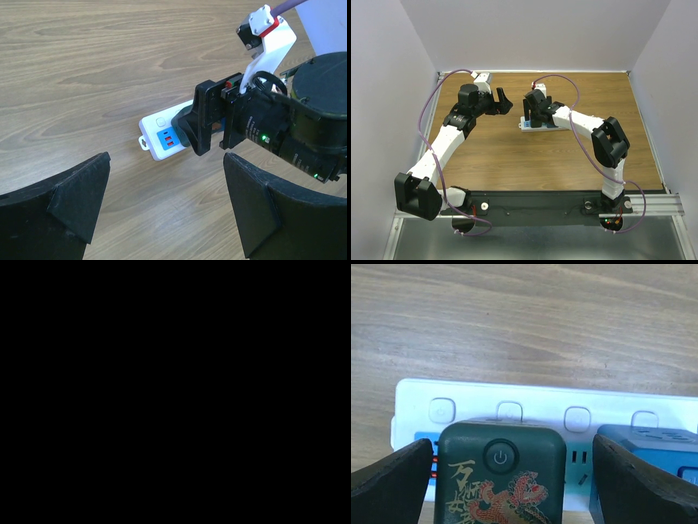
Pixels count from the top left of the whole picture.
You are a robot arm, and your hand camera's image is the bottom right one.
Say whether the arm needs to shift left or right to align with the blue adapter located at (675, 458).

The blue adapter located at (675, 458)? right.

Say whether the arm needs to shift left or right to align with the white power strip located at (625, 406).

The white power strip located at (625, 406)? right.

How far is the fingertip position from the dark green square plug located at (498, 486)?

About 21 mm straight-line.

How far is it, along the gripper's heading, from the fingertips to the white power strip located at (625, 406)?

It's 42 mm.

